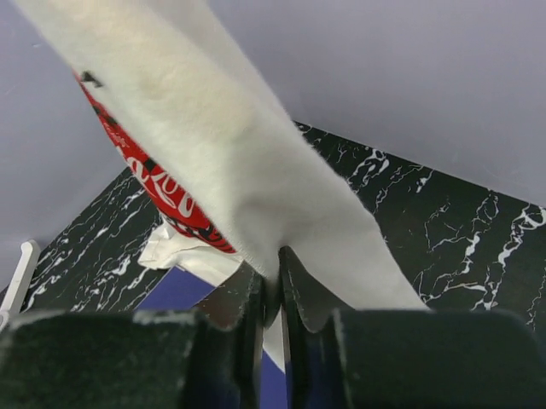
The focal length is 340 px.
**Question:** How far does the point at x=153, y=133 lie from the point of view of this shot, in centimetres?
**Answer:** I'd say 11.4 centimetres.

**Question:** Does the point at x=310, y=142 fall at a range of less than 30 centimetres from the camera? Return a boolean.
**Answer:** False

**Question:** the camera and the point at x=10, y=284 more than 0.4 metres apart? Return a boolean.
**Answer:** True

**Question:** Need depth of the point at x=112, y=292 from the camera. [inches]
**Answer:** About 22.8 inches.

